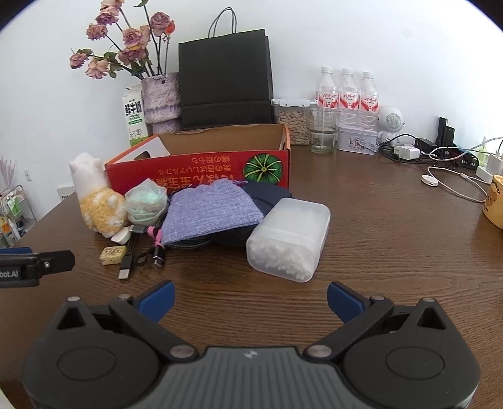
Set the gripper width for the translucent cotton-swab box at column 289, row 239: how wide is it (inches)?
~2.5 inches.
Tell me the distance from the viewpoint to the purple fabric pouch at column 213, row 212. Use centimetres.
~22.6 centimetres.
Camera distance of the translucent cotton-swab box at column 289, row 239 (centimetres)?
~19.6 centimetres.
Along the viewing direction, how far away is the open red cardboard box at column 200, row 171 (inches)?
~13.6 inches.
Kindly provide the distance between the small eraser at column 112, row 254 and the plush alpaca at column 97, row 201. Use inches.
~2.9 inches.
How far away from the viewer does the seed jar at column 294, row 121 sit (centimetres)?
~55.4 centimetres.
